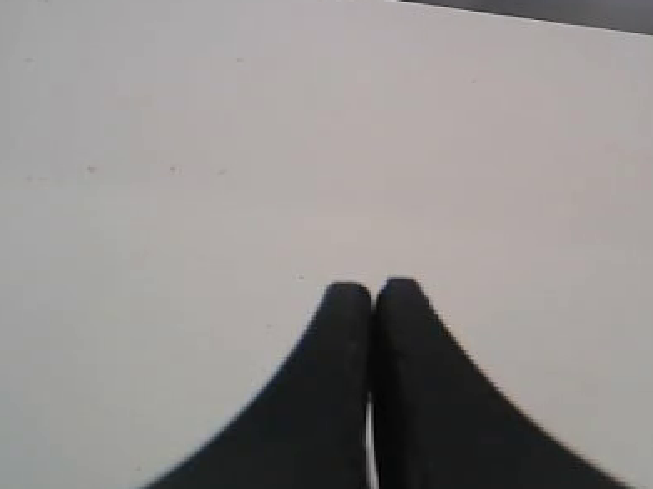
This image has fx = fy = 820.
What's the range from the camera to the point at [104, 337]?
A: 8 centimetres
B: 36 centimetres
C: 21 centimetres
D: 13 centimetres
B
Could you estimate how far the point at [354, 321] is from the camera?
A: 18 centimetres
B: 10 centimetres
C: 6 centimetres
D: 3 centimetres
B
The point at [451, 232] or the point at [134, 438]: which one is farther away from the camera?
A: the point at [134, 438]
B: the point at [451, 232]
B
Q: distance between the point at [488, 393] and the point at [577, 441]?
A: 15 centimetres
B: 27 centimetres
B
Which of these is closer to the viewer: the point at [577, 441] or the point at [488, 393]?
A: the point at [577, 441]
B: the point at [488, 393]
B
